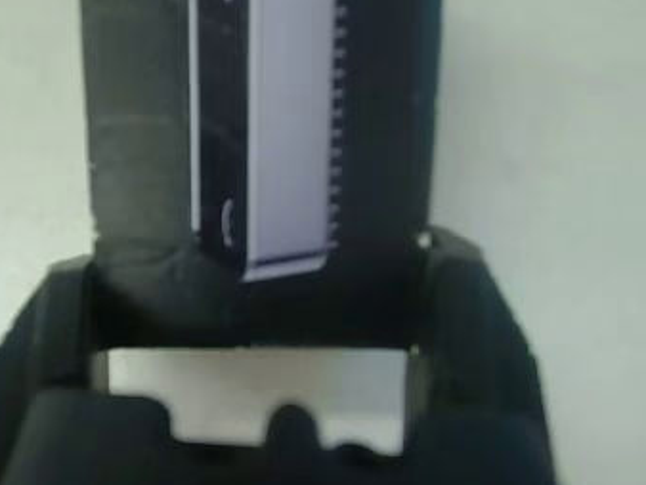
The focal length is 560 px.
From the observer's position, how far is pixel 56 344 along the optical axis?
7.4cm

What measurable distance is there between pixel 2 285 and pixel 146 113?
0.276 feet

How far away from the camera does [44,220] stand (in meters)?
0.151

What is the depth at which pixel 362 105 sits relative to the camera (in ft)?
0.299

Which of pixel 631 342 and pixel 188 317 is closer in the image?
pixel 188 317

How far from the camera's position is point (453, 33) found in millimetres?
185

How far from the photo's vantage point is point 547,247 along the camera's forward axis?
0.164 m

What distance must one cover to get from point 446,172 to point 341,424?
7.7 cm

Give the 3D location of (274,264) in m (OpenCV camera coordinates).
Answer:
(-0.008, 0.004, 0.092)

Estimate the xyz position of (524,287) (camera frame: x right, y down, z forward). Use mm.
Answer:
(54, 12, 159)

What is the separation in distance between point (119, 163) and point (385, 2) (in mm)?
48

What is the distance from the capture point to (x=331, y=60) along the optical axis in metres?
0.089

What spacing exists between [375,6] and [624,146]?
11.7 centimetres

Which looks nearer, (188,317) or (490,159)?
(188,317)

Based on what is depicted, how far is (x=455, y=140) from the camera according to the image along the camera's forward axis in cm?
17.3

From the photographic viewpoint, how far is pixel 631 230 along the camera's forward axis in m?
0.168

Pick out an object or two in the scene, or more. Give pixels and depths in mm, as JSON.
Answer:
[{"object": "lid", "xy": [283, 48], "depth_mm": 87}]
